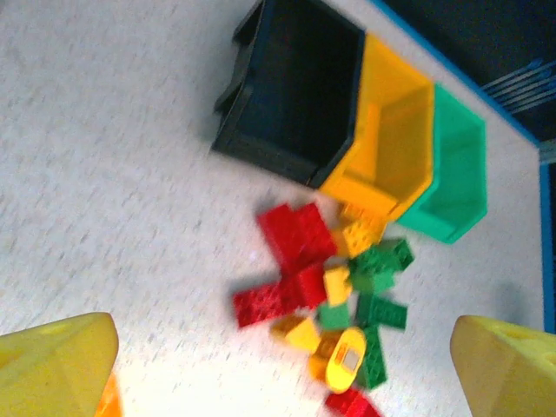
[request] Tell me which is closer to the gripper's fingertips, the black bin at pixel (287, 108) or the yellow brick at pixel (294, 330).
[reply] the yellow brick
[request] In the frame, are the jaws right or left of the yellow-orange plastic bin at pixel (383, 174)?
[reply] left
[request] If the camera-carrying gripper advances 0.15 meters, do the fingertips travel past the point even with the yellow-orange plastic bin at pixel (383, 174)?
[reply] no
[request] Given the yellow brick at pixel (294, 330), is the yellow-orange plastic bin at pixel (383, 174) down or up from it in the picture?
[reply] up
